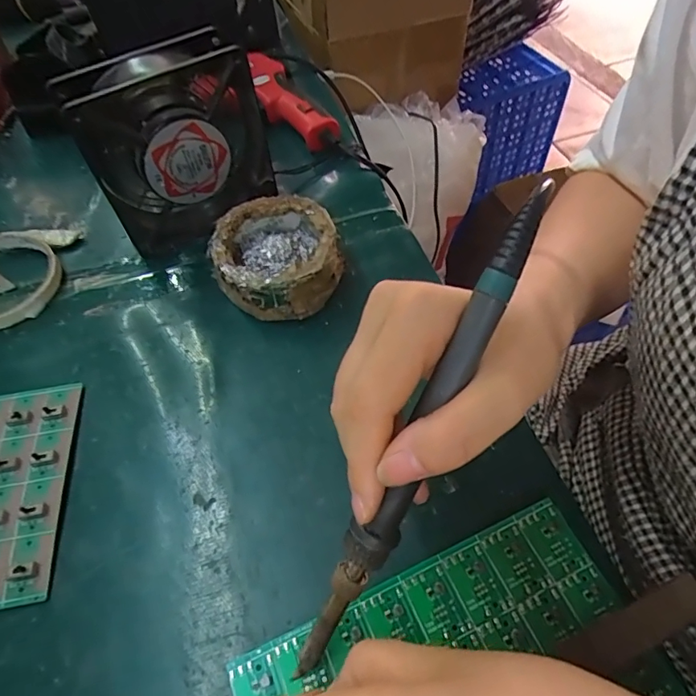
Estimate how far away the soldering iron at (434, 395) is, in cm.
17.5
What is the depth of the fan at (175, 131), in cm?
34.2
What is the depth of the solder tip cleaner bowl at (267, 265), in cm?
33.3
